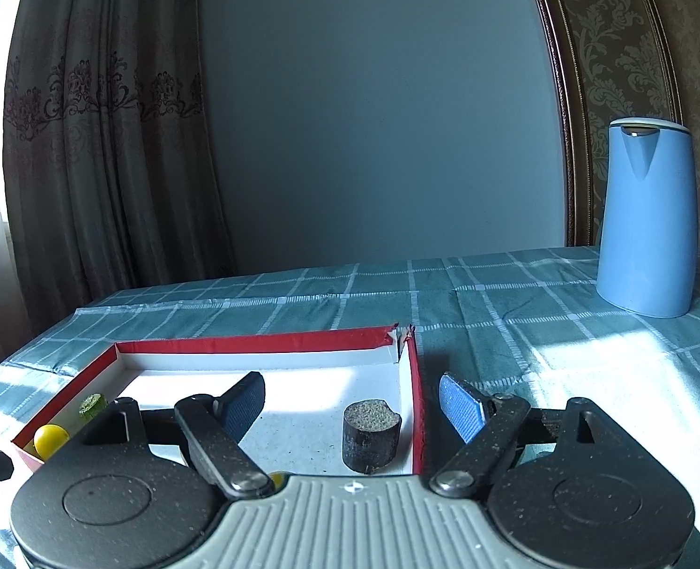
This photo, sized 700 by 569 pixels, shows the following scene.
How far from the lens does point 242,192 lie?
1.27m

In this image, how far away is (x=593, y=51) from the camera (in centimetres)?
60.8

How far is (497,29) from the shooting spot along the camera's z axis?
29.95 inches

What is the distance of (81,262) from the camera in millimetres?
790

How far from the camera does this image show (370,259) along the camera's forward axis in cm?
117.7

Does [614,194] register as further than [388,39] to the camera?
No

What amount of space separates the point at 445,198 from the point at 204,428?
103.5cm

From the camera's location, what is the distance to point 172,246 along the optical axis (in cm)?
113.8

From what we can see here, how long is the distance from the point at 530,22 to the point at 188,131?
4.080 feet

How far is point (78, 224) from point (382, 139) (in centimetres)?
93.9

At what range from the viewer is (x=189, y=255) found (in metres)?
1.20

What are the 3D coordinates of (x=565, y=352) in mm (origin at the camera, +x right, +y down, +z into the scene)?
(196, 60, 272)

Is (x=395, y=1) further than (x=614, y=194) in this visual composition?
Yes

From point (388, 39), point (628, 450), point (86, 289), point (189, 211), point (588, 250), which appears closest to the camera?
point (628, 450)

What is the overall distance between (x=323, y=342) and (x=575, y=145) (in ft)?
2.77

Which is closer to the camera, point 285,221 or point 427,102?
point 427,102

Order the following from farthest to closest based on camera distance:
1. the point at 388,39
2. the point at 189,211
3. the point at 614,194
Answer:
1. the point at 189,211
2. the point at 388,39
3. the point at 614,194

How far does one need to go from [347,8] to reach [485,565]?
4.279 ft

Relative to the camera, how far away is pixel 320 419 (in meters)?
0.25

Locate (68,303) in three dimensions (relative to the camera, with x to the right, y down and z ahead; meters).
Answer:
(-0.828, 0.050, 0.787)

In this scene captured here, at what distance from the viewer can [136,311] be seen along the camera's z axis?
1.718ft

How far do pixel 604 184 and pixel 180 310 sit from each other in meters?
1.02

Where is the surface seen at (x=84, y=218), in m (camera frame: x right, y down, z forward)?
(-0.734, -0.188, 0.756)
